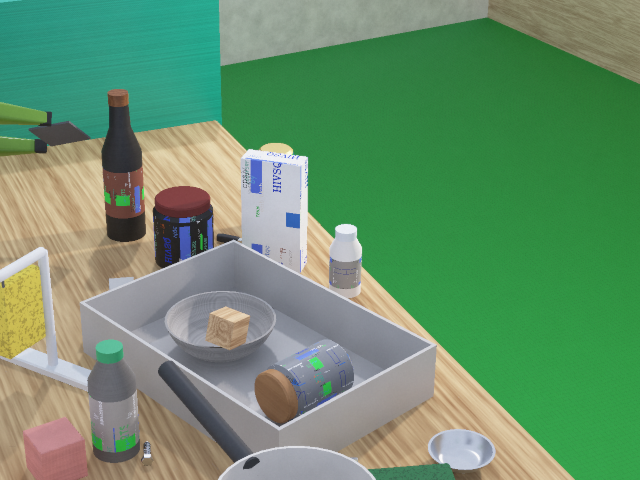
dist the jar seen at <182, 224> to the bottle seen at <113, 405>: 0.45 metres
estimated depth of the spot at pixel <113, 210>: 1.94 metres
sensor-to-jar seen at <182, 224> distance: 1.83 metres
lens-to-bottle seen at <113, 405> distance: 1.44 metres
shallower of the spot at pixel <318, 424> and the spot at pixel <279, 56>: The spot at pixel <318, 424>
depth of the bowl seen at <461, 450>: 1.50 metres
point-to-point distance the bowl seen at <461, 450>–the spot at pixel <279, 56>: 4.09 metres
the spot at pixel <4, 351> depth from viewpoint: 1.56 metres
